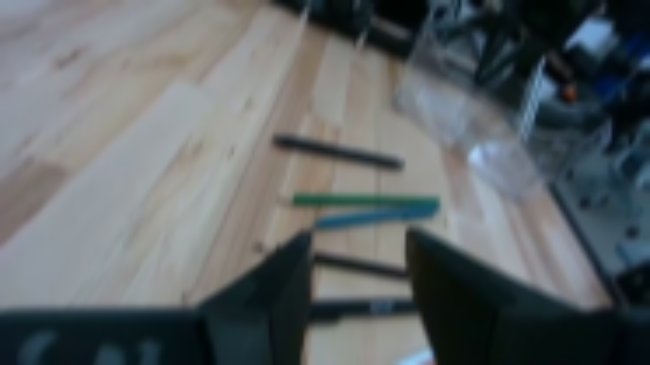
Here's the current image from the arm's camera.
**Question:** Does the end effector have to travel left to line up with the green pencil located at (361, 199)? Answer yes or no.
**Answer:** No

